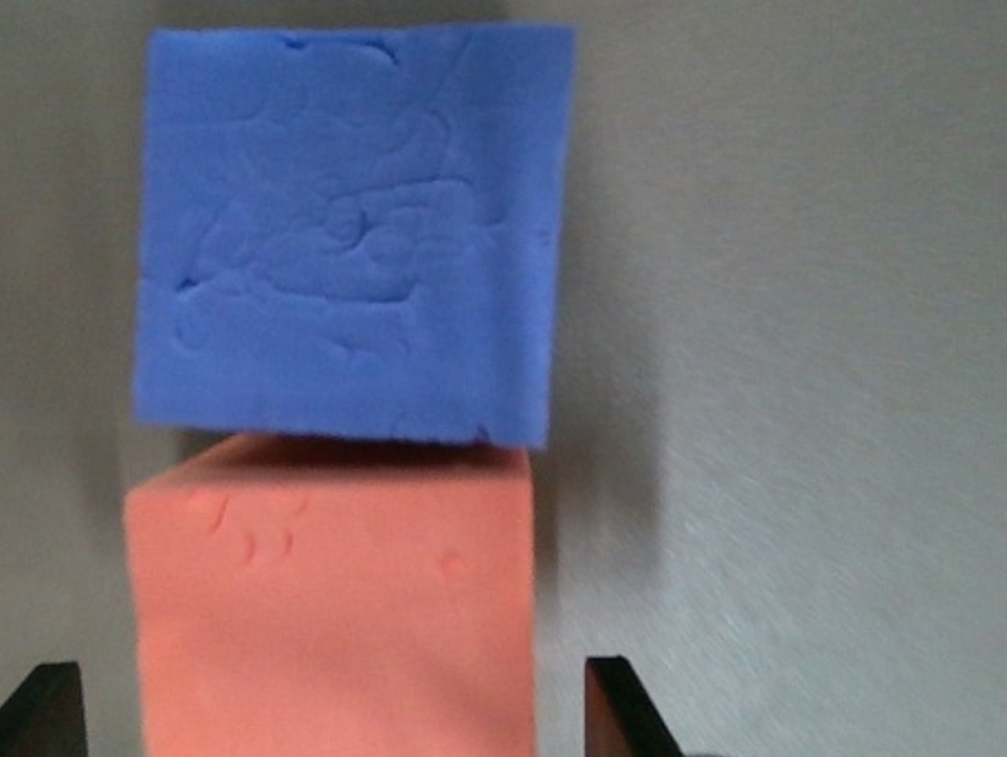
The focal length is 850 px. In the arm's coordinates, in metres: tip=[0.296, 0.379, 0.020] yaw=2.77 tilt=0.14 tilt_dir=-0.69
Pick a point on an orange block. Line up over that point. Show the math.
Orange block: pixel (335, 588)
Going straight down, the gripper lands at: (336, 670)
Offset right in the image ≈ 0.007 m
Offset up in the image ≈ 0.031 m
Image right, in the arm's axes = (cos(yaw), sin(yaw)) = (cos(2.77), sin(2.77)) = (-0.932, 0.363)
Image up, in the arm's axes = (-sin(yaw), cos(yaw)) = (-0.363, -0.932)
Move = offset right · image right + offset up · image up = 0.007 · (-0.932, 0.363) + 0.031 · (-0.363, -0.932) = (-0.018, -0.026) m
Goal = tip + move = (0.296, 0.379) + (-0.018, -0.026) = (0.278, 0.353) m
Length of the move = √((-0.018)² + (-0.026)²) = 0.032 m
Lined up before moving (within 0.02 m)? 0.032 ≥ 0.02, so no
